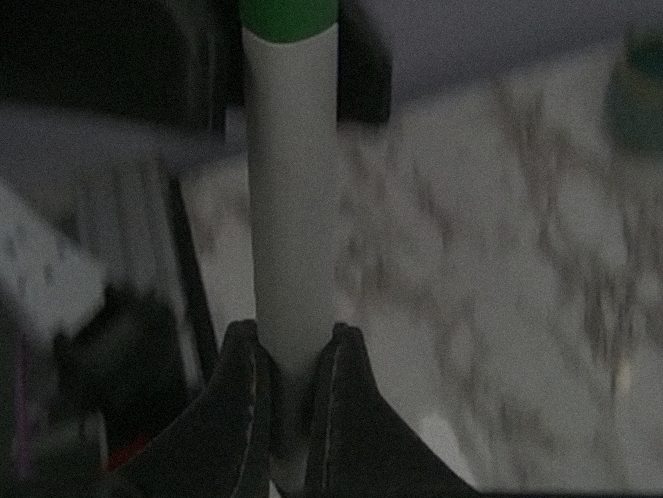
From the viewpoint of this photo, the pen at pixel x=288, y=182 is 4.3 inches away.
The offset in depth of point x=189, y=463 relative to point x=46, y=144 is -27.3 inches.
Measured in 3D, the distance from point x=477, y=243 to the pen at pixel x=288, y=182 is 23.9 inches.
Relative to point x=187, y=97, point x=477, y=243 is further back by 23.7 inches.
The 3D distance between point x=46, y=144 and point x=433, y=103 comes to 15.8 inches.
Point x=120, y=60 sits 4.2 inches from the camera.
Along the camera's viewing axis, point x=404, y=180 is 29.8 inches out.
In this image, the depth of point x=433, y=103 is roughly 32.2 inches.
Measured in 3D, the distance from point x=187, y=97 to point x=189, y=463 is 1.7 inches.
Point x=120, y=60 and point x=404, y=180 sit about 26.0 inches from each other.
